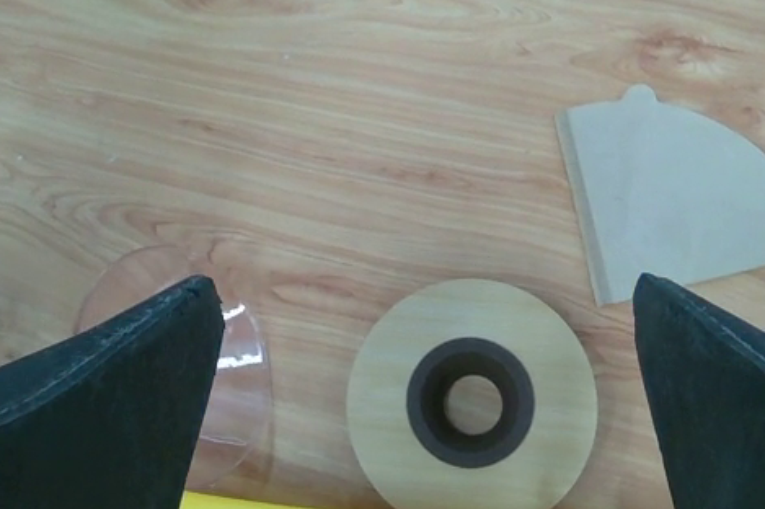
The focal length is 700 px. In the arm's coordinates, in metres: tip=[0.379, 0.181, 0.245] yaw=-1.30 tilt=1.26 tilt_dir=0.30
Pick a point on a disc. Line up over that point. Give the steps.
Disc: pixel (480, 480)
Going straight down, the gripper lands at: (473, 406)
Offset right in the image ≈ 0.003 m
Offset up in the image ≈ -0.036 m
Image right, in the arm's axes = (cos(yaw), sin(yaw)) = (cos(-1.30), sin(-1.30)) = (0.267, -0.964)
Image up, in the arm's axes = (-sin(yaw), cos(yaw)) = (0.964, 0.267)
Move = offset right × image right + offset up × image up = 0.003 × (0.267, -0.964) + (-0.036) × (0.964, 0.267) = (-0.034, -0.013) m
Goal = tip + move = (0.379, 0.181) + (-0.034, -0.013) = (0.345, 0.168) m
Length of the move = √((-0.034)² + (-0.013)²) = 0.036 m
Lined up to begin with (within 0.02 m)? 0.036 ≥ 0.02, so no
